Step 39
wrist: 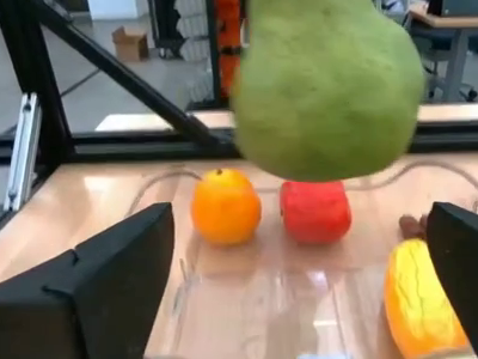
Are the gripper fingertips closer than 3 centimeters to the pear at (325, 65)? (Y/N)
N
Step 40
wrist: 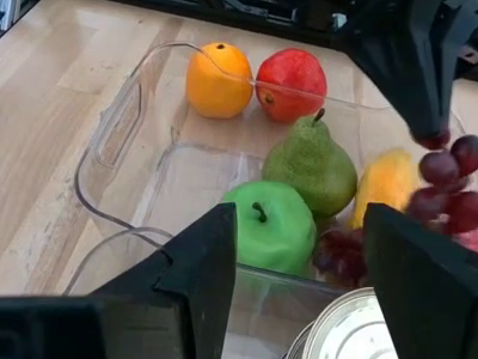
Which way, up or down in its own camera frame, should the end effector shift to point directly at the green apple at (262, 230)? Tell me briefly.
Down, as the camera sees it.
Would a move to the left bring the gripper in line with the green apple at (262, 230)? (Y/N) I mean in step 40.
Y
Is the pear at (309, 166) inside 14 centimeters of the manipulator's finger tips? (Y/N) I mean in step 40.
N
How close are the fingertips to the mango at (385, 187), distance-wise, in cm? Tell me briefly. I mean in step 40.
About 22.3 centimeters from the mango at (385, 187).
